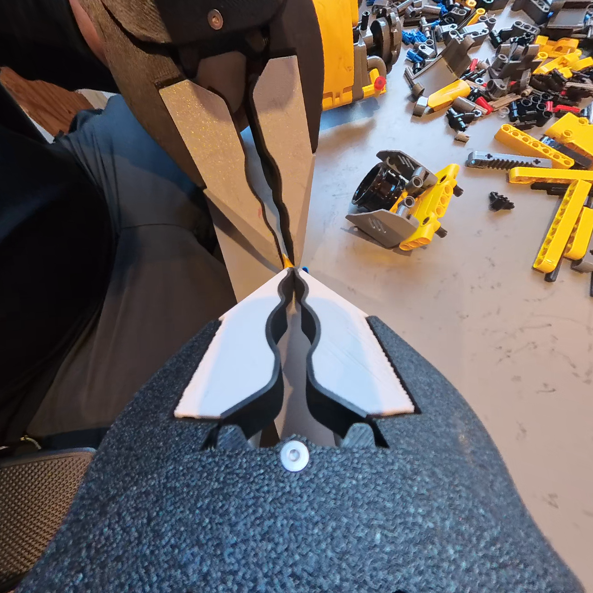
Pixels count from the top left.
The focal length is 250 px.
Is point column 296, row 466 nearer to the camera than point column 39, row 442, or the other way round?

point column 296, row 466

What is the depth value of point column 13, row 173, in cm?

approx. 23.4 cm

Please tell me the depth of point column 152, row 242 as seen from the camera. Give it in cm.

approx. 30.9 cm

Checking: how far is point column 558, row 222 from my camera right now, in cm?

approx. 17.0 cm

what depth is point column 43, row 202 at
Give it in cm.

approx. 24.9 cm

